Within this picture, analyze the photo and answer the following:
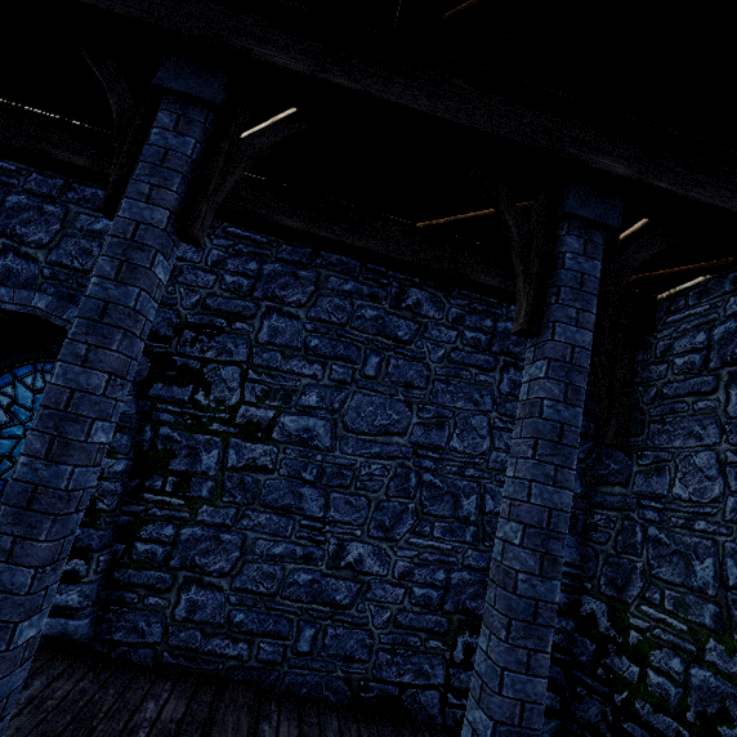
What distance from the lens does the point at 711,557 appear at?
164 inches

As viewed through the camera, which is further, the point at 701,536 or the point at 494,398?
the point at 494,398

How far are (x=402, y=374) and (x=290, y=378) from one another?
157 cm

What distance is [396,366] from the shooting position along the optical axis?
19.2 ft

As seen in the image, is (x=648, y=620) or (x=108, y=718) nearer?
(x=108, y=718)

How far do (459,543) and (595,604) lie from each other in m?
1.80

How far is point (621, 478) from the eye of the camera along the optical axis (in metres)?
5.51

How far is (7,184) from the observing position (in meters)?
5.47

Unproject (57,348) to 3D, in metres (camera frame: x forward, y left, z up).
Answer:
(6.15, 4.79, 0.30)

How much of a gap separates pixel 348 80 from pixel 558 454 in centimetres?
315

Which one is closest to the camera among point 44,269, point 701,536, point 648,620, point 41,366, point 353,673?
point 701,536

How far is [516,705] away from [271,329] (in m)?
4.67

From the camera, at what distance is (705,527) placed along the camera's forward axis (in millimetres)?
4315

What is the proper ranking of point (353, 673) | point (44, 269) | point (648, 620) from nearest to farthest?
point (648, 620) < point (353, 673) < point (44, 269)

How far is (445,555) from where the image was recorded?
546 cm

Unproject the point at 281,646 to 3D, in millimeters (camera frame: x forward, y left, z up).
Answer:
(4920, 1068, -3386)

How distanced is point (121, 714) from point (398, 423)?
422 centimetres

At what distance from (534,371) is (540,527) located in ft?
3.78

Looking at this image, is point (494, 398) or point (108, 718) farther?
point (494, 398)

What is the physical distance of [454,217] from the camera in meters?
5.14

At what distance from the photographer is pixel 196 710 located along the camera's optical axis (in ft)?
13.5

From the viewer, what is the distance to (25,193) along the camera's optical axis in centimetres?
548

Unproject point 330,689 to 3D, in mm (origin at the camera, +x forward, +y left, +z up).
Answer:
(4917, 470, -3908)
